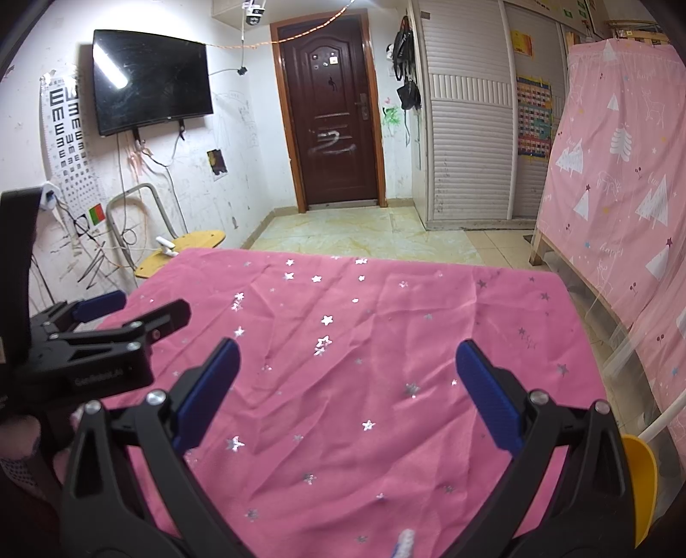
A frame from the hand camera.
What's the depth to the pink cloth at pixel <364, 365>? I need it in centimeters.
~18.9cm
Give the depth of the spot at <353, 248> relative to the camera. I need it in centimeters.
~188.2cm
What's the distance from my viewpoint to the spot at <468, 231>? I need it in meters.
~1.908m
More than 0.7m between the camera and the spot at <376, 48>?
Yep
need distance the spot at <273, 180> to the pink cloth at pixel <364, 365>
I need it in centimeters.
~256.5cm
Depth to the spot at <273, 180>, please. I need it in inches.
~96.2in
